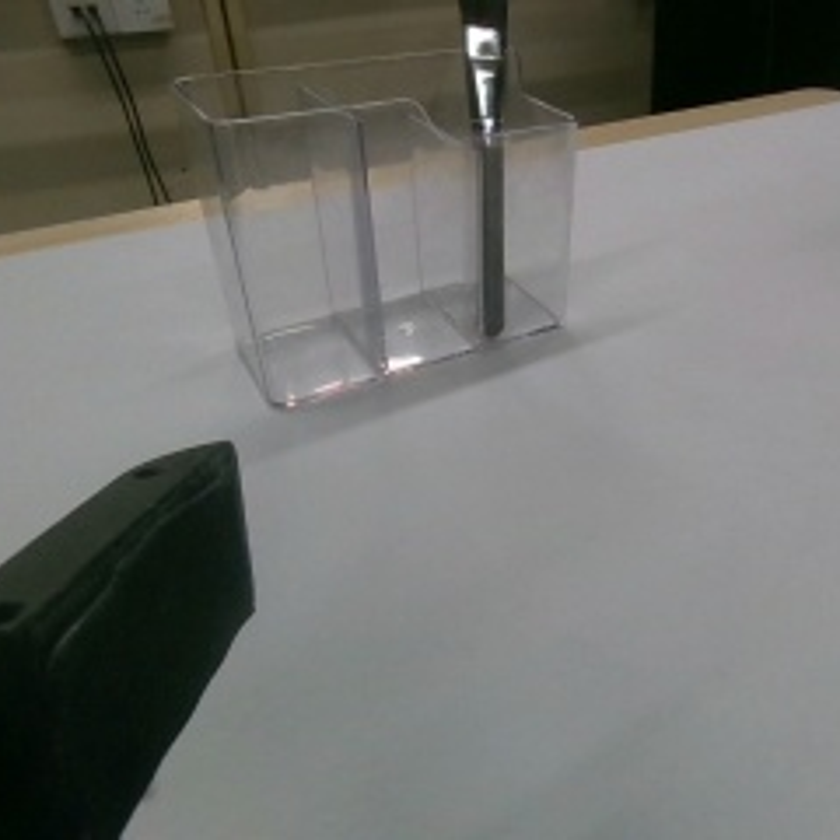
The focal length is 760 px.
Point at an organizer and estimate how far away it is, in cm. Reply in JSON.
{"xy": [337, 155], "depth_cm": 23.3}
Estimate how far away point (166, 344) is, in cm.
30.8
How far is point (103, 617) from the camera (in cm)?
6.3
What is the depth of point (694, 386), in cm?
29.0
